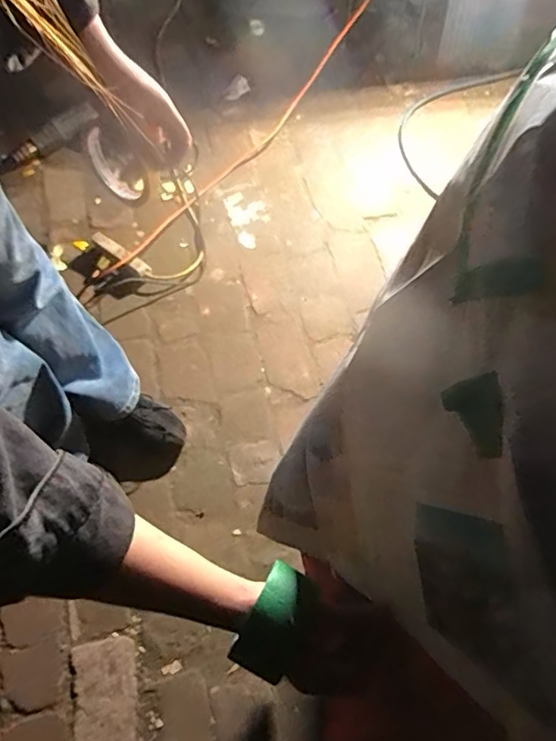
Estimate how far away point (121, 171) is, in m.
0.549
